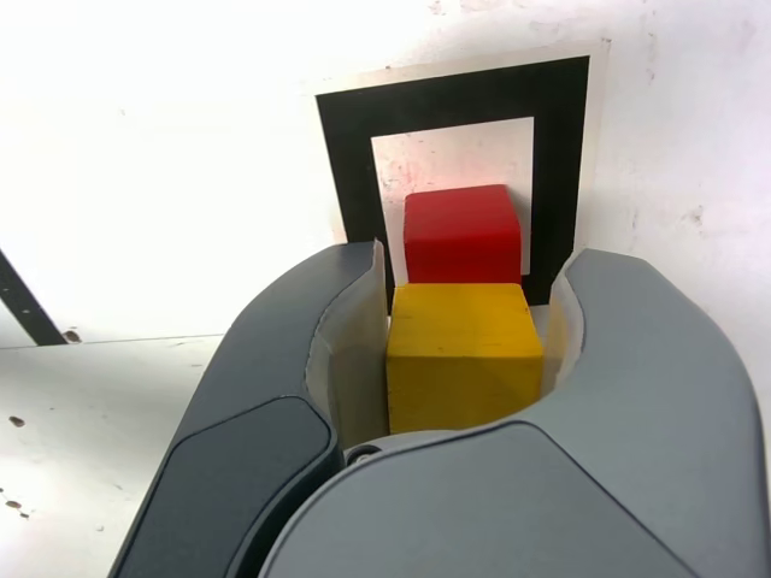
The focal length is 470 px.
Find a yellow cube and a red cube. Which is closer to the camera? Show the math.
Yellow cube: at (464, 357), depth ≈ 11.7 cm
Red cube: at (459, 233), depth ≈ 16.2 cm
Comparison: 11.7 < 16.2
Closer: yellow cube
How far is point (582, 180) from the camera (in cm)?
18.5
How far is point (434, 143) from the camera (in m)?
0.18
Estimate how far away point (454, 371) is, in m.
0.12
